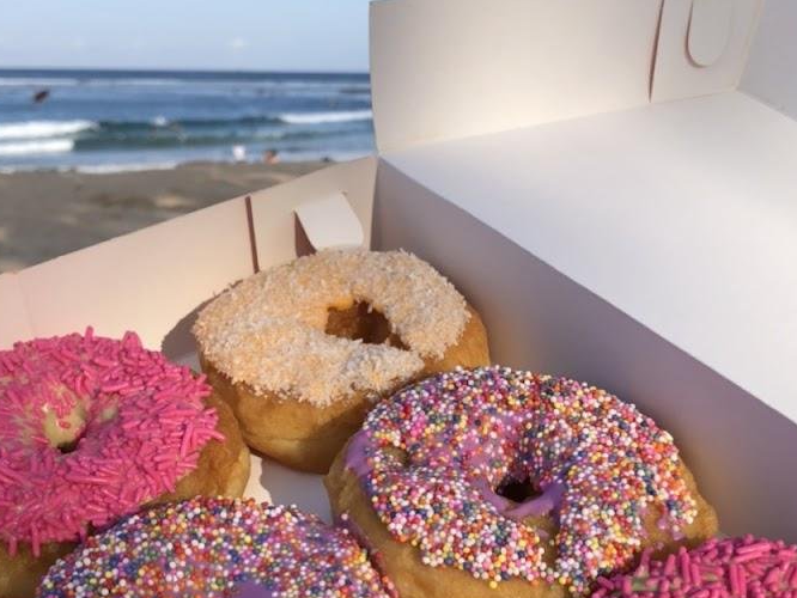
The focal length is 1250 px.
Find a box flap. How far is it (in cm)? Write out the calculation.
Pixel: (509, 58)
Edges: (372, 81), (655, 29)
Span in the image = √((655 − 372)² + (81 − 29)²) = 288 px
True span ≈ 9.5 cm
Depth = focal length × true span / span in the image = 1250 × 9.5 / 288 = 41.2 cm
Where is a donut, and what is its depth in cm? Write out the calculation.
Pixel: (509, 506)
Edges: (333, 513), (699, 495)
Span in the image = √((699 − 333)² + (513 − 495)²) = 366 px
True span ≈ 9.0 cm
Depth = focal length × true span / span in the image = 1250 × 9.0 / 366 = 30.7 cm
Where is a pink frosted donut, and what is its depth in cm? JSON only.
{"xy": [58, 452], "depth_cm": 32.9}
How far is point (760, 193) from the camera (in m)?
0.387
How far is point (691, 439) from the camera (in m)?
0.322
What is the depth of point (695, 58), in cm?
44.6
